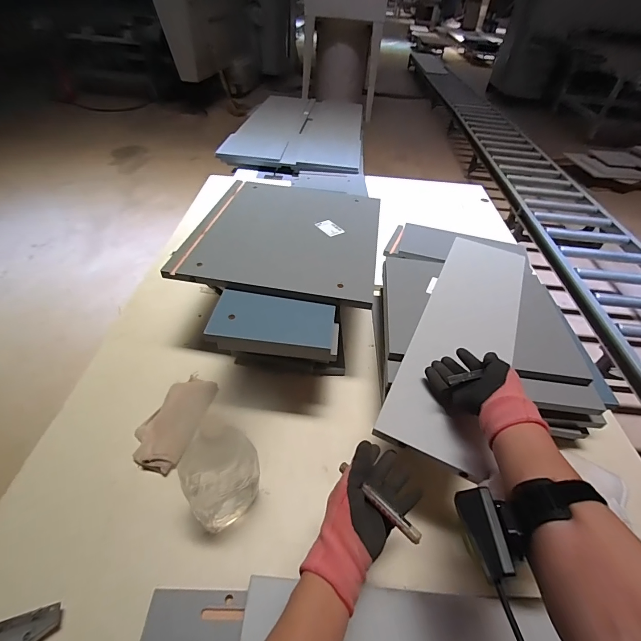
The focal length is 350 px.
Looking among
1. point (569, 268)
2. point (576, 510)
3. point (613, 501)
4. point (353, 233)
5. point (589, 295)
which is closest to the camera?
point (576, 510)

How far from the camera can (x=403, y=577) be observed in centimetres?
47.3

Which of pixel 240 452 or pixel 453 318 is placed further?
pixel 453 318

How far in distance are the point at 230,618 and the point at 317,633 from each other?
194mm

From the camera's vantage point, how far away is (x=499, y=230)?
1.184 m

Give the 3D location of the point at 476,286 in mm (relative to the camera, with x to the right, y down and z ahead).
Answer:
(315, -68, 713)

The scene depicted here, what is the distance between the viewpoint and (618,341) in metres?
1.506

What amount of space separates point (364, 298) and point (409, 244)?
468 millimetres

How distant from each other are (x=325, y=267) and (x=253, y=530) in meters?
0.454

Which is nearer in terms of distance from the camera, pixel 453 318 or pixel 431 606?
pixel 431 606

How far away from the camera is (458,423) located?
475 mm

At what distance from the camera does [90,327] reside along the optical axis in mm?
1725

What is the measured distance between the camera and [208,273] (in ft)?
2.073

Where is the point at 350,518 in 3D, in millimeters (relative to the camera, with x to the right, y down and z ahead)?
(30, 199, 355)

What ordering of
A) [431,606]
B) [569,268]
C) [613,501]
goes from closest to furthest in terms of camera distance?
[613,501] → [431,606] → [569,268]

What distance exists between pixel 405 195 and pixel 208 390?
1089 millimetres

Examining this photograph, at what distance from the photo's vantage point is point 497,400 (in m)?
0.399

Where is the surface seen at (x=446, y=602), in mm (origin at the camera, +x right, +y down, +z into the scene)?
(151, 337, 420)

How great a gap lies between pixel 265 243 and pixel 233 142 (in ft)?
6.475

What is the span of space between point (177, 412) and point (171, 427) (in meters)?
0.025

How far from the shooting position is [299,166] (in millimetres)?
2207

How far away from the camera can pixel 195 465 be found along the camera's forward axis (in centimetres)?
42.2

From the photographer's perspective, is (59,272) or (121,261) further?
(121,261)
